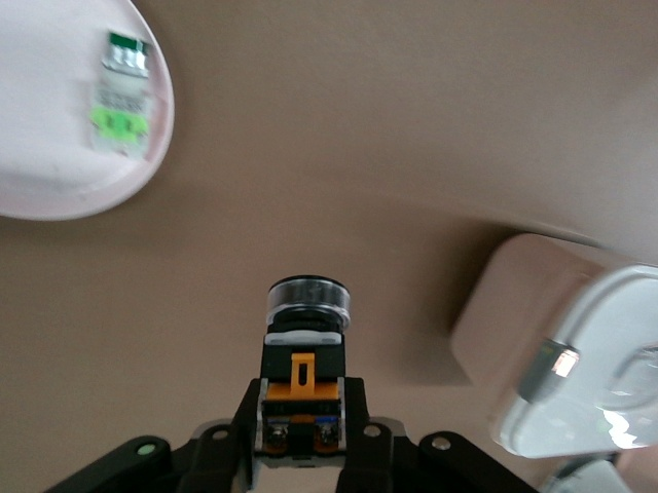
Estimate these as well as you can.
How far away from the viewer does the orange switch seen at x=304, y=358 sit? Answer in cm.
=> 13.9
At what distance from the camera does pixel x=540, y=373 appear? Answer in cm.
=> 37.6
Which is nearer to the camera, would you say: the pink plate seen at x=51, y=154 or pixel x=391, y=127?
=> pink plate seen at x=51, y=154
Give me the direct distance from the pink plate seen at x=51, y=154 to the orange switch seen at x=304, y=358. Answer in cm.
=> 27.1
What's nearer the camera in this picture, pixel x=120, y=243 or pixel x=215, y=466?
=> pixel x=215, y=466
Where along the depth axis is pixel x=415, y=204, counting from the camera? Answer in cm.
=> 41.8
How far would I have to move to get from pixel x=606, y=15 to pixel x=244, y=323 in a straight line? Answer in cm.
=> 47.2
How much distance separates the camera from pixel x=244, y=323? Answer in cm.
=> 41.7
